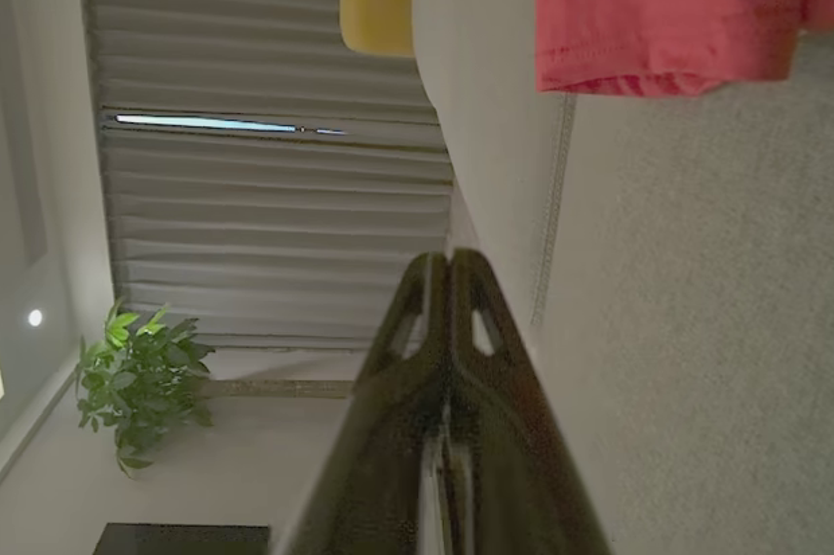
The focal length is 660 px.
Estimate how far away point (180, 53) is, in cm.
358.3
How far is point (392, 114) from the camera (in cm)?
379.4
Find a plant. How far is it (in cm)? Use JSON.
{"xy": [137, 371], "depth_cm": 330.5}
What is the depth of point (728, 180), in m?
0.209
